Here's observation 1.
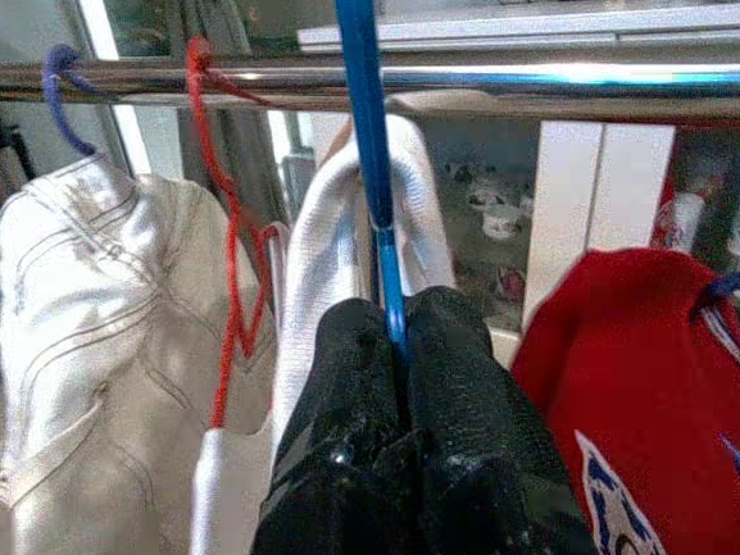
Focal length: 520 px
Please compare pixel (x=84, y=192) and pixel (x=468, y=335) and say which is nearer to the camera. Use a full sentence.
In the comparison between pixel (x=84, y=192) and pixel (x=468, y=335), the closer to the camera is pixel (x=468, y=335).

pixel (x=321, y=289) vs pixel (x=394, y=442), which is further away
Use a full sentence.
Of pixel (x=321, y=289) and pixel (x=394, y=442), the one with the larger depth is pixel (x=321, y=289).

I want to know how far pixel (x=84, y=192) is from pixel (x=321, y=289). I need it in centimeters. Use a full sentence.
From pixel (x=84, y=192) to pixel (x=321, y=289) it is 22 cm.

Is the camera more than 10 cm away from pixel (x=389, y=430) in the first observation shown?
nope

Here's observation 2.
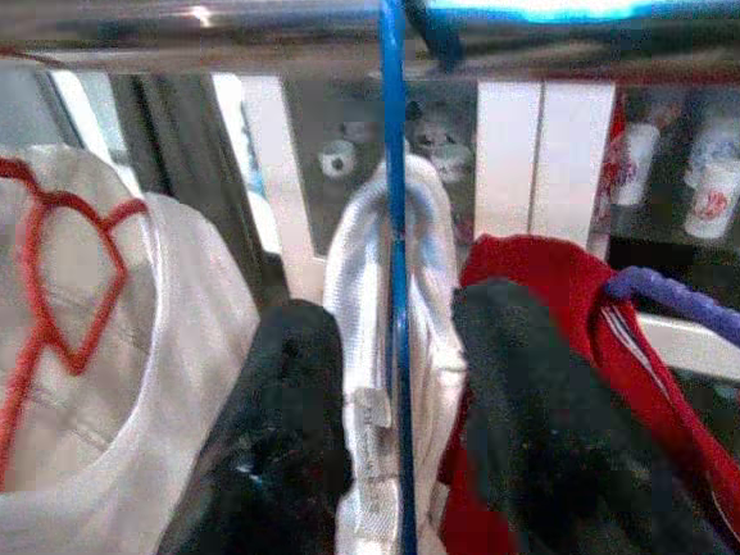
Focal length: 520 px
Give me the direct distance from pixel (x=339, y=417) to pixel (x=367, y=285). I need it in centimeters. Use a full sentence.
The distance of pixel (x=339, y=417) from pixel (x=367, y=285) is about 7 cm.

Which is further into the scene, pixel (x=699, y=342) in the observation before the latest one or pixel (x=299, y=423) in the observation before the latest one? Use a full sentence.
As for pixel (x=699, y=342) in the observation before the latest one and pixel (x=299, y=423) in the observation before the latest one, the farther away is pixel (x=699, y=342) in the observation before the latest one.

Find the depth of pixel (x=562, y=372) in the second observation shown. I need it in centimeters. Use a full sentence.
From the lens, pixel (x=562, y=372) in the second observation shown is about 7 cm away.

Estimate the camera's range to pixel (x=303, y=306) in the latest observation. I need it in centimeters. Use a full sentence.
From where the picture was taken, pixel (x=303, y=306) in the latest observation is about 10 cm away.

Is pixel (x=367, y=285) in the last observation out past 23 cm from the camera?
nope

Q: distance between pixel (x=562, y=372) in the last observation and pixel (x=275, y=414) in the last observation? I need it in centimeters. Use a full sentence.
Measured in 3D, the distance from pixel (x=562, y=372) in the last observation to pixel (x=275, y=414) in the last observation is 4 cm.

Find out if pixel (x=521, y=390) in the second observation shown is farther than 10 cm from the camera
nope

